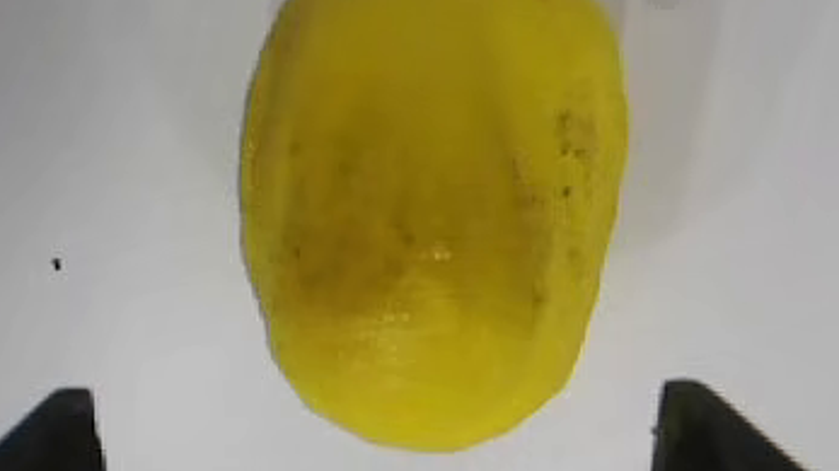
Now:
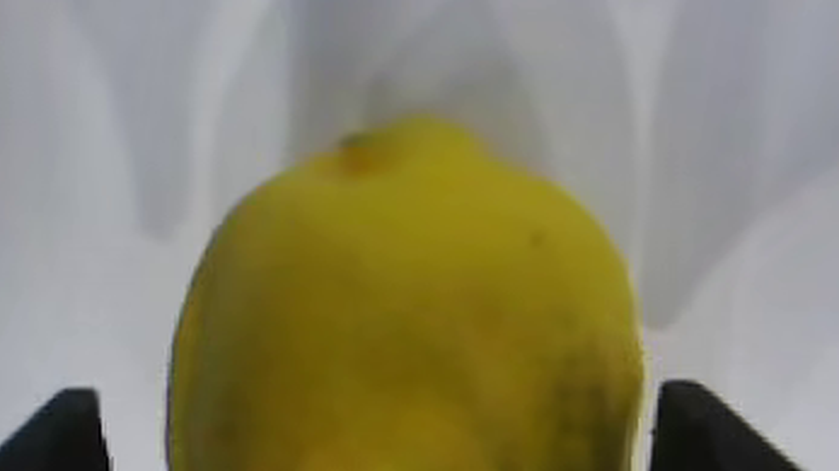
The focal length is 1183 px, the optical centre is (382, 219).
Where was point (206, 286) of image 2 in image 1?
[275, 41]
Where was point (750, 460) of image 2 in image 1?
on the gripper
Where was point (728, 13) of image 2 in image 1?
out of view
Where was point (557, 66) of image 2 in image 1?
out of view
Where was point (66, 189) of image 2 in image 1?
out of view
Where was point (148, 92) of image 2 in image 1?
out of view
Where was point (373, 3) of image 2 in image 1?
out of view
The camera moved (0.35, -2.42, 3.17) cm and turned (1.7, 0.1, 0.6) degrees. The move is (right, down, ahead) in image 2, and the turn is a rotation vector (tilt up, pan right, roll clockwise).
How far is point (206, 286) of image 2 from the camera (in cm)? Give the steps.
Match in image 1: (275, 41)
Lens distortion: small
Corrected for the turn = (275, 41) rotated by (-1.7, -0.1, -0.6) degrees = (272, 78)
Shift in y = 78 - 286 = -208 px
Pixels from centre = 78 - 219 = -141 px
Depth = (focal length × move down - pixels from centre × move ahead) / shift = (1183 × (-2.42) - (-141) × 3.17) / (-208) = (-2862.86 - (-446.97)) / (-208) = -2415.89 / (-208) = 11.6 cm
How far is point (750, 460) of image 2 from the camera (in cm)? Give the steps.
Match in image 1: it moves with the camera, so can't triangulate
Depth ≈ 10.2 cm
